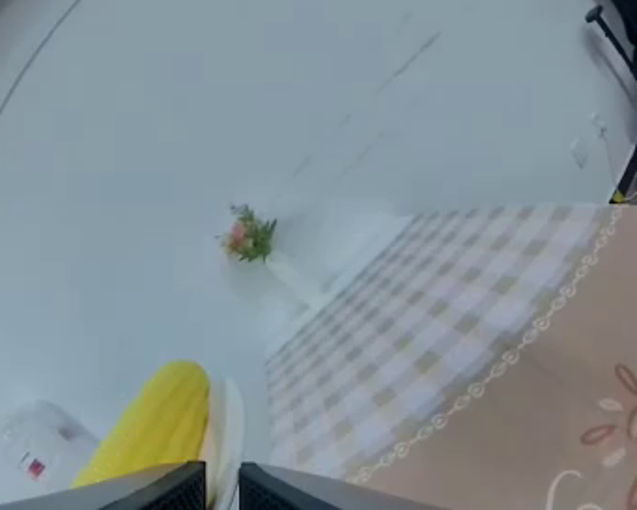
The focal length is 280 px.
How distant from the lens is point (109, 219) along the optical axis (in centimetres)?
73.2

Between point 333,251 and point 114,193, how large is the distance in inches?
27.67

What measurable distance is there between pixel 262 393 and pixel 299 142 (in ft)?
2.67

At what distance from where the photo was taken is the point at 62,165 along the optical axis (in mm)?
678

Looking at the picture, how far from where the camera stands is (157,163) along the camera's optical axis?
76.0 cm

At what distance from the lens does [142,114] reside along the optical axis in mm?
737

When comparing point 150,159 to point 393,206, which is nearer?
point 150,159

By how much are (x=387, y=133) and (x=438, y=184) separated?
223 mm

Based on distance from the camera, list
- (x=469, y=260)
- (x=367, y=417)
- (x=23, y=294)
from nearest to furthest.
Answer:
(x=367, y=417) → (x=469, y=260) → (x=23, y=294)

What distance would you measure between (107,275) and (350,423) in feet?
2.75

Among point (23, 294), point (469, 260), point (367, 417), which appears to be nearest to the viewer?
point (367, 417)

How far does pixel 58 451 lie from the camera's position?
58.3cm

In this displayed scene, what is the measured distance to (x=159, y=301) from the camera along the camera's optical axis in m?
0.79

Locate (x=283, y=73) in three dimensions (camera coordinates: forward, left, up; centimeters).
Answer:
(82.1, 7.8, 54.9)

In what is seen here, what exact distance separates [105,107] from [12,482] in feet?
6.56

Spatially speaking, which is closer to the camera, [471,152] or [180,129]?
[180,129]

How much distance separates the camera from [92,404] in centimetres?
73.7

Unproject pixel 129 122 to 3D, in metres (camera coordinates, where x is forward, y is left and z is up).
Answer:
(0.729, 0.540, 0.441)

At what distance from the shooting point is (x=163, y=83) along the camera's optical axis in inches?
29.29

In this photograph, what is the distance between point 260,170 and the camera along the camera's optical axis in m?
0.83

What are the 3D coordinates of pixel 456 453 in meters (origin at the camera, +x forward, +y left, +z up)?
(0.222, -0.139, -0.169)

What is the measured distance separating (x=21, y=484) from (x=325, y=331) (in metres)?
1.87
